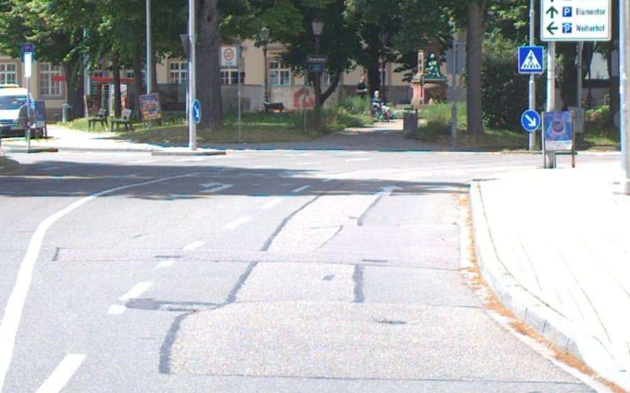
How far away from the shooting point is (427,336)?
16.3 metres

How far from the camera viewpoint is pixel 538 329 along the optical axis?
1726 cm

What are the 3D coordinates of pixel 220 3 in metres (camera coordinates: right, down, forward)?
(-2.93, -6.00, 75.24)

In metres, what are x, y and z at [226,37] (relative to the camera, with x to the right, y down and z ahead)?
(-2.73, -4.92, 75.15)

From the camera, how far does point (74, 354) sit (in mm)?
14721

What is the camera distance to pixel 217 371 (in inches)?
546

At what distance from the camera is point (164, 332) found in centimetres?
1617

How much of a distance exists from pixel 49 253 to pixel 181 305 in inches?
240

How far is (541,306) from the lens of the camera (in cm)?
1789

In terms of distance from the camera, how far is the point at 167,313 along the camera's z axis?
17.9 m

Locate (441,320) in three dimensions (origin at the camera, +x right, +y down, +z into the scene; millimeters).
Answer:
(928, 899, 17754)

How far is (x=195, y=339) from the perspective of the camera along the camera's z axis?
51.4 ft

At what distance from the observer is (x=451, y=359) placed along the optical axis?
1474 cm
